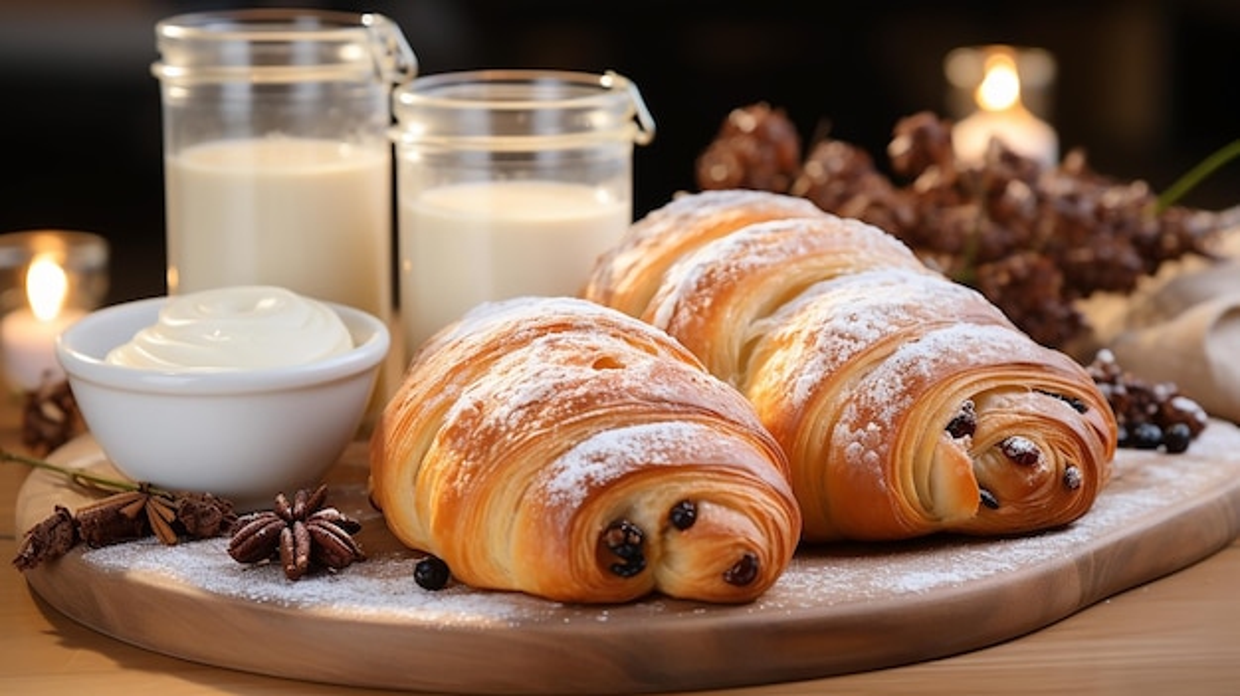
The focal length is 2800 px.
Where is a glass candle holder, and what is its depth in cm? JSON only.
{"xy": [1001, 102], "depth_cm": 111.8}
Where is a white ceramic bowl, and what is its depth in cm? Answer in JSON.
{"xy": [218, 409], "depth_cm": 70.3}
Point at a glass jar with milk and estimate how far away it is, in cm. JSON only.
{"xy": [280, 149], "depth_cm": 80.5}
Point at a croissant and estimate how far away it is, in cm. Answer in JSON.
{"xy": [870, 371], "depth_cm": 68.4}
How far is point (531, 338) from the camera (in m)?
0.677
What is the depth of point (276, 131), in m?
0.807
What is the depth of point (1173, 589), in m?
0.688
